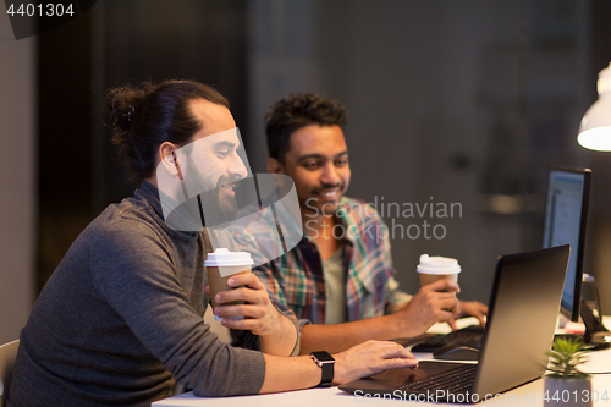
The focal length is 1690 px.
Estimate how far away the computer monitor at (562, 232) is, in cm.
208.7
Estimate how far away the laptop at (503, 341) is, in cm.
189.5
